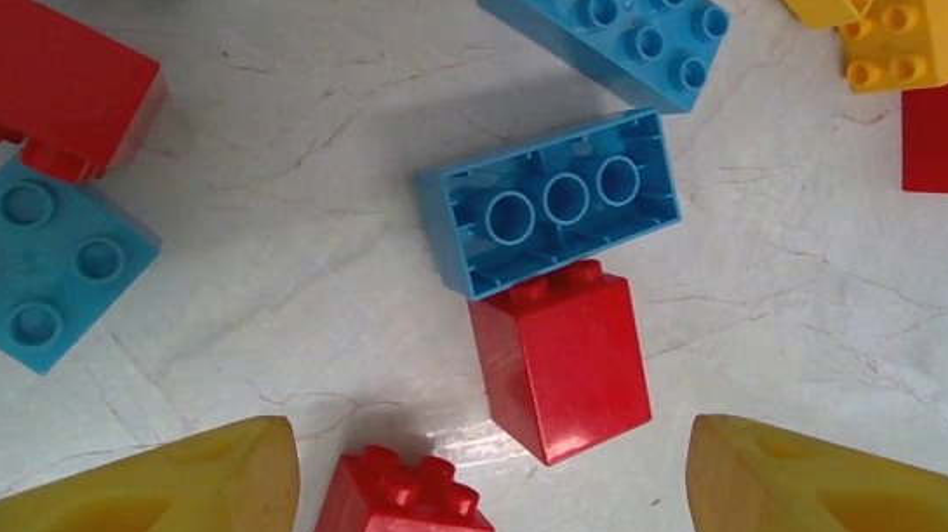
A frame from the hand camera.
Sweeping your eyes across from the right edge, would the red block at [30, 75] be seen after or before the midpoint?
A) after
B) before
Answer: A
From the camera's view, would pushing the red block at [30, 75] on its left side make it slide toward the blue brick at [520, 211]?
A) no
B) yes
Answer: B
